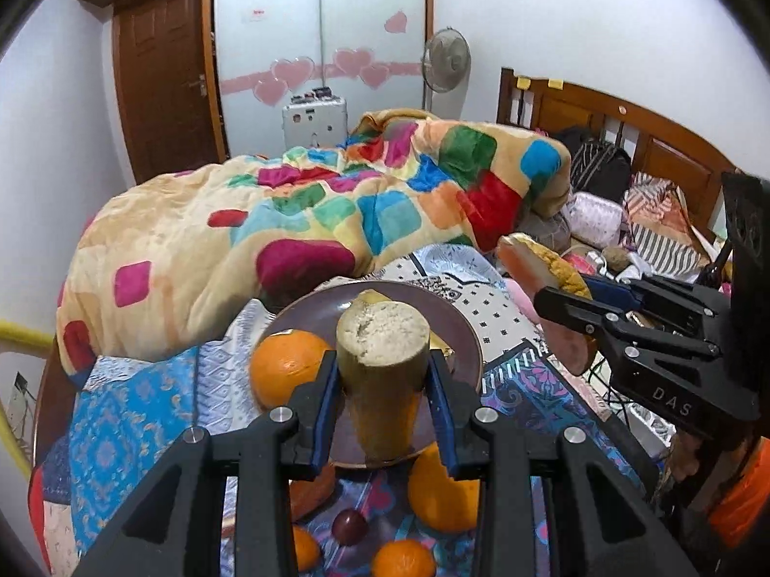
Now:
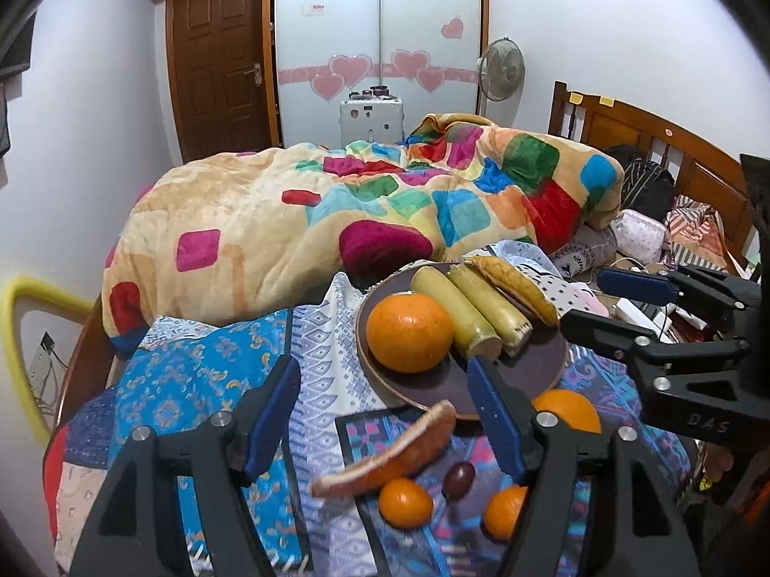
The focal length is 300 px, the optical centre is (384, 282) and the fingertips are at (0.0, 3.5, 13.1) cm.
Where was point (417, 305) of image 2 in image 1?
[292, 347]
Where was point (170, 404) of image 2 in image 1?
[107, 445]
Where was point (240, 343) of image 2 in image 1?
[155, 385]
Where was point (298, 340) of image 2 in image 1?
[203, 380]
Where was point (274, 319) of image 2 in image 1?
[184, 359]
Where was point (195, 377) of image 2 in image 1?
[122, 419]
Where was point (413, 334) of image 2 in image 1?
[286, 378]
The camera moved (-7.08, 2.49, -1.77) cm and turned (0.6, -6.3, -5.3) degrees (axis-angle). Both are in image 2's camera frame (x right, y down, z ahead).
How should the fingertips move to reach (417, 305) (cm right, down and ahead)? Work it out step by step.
Same point in image 1: (292, 347)
Lens distortion: small
With the camera's turn undone = (292, 347) rotated by (-0.6, 6.3, 5.3) degrees = (321, 341)
Disparity in x = 321 - 417 = -96 px
Pixels from centre = 321 - 384 = -63 px
Depth = (focal length * move right - pixels from centre * move ahead) / disparity = (300 * (-7.08) - (-63) * (-1.77)) / (-96) = (-2124 - 111.51) / (-96) = -2235.51 / (-96) = 23.3 cm
Right of the camera = (x - centre x) * depth / focal length = (417 - 384) * 23.3 / 300 = 2.6 cm
Down from the camera = (y - centre y) * depth / focal length = (305 - 282) * 23.3 / 300 = 1.8 cm
From the fingertips = (right, down, depth) - fingertips = (2.6, 1.8, 23.3) - (0.0, 3.5, 13.1) = (2.6, -1.7, 10.2) cm
Between the fingers? no
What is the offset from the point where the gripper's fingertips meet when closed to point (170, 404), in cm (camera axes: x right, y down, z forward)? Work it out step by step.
Same point in image 1: (107, 445)
Lens distortion: too large to triangulate
Estimated depth ≈ 20.8 cm
Right of the camera ≈ -20.0 cm
Down from the camera ≈ 11.4 cm
From the fingertips = (right, down, depth) - fingertips = (-20.0, 11.4, 20.8) - (0.0, 3.5, 13.1) = (-20.0, 7.9, 7.7) cm
Between the fingers? no
